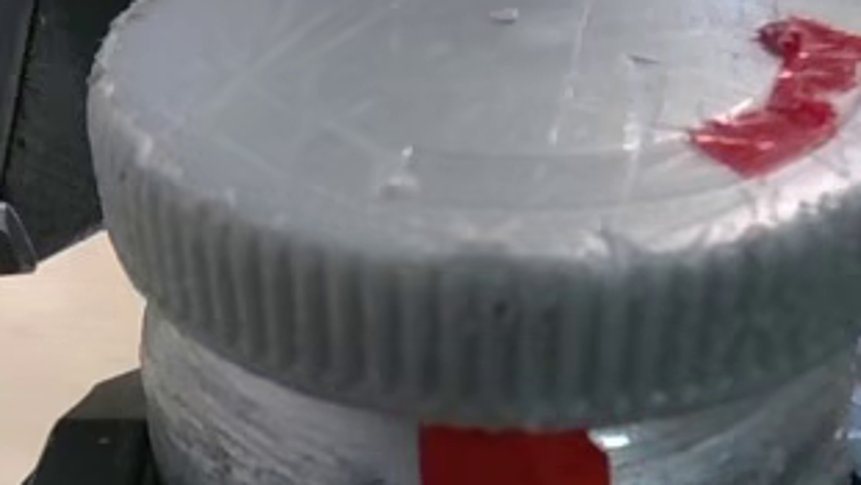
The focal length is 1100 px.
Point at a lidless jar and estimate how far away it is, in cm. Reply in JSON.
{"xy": [449, 442], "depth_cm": 5.6}
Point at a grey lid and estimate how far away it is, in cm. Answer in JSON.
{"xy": [408, 173], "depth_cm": 5.6}
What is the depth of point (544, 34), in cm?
6.6
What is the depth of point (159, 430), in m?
0.07
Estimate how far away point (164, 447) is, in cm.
7.0
